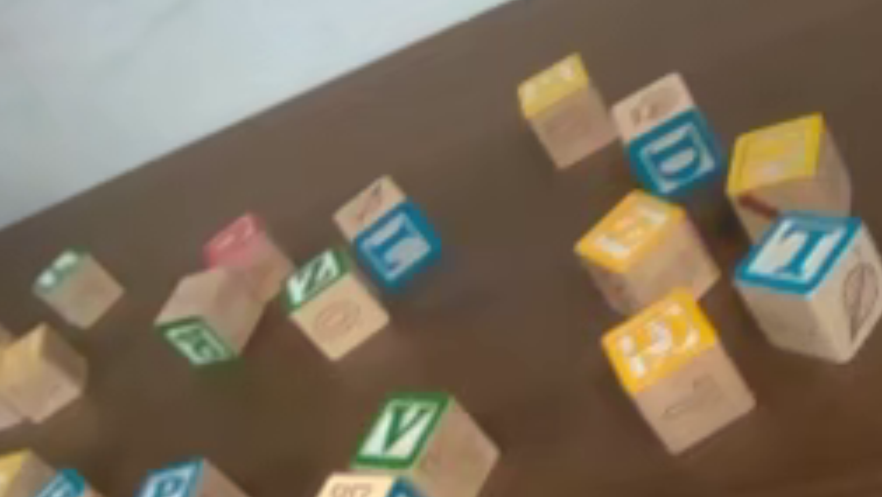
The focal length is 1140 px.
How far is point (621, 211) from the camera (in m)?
0.39
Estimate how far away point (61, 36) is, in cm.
70.7
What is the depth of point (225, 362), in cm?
52.0
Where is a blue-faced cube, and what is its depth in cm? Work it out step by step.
Position in the image: (663, 127)
Edge pixels: (642, 89), (690, 186)
Apparent span = √((690 - 642)² + (186 - 89)²) = 108 px
Physical span ≈ 4.1 cm
Distance = focal length × physical span / apparent span = 1140 × 4.1 / 108 = 43.3 cm
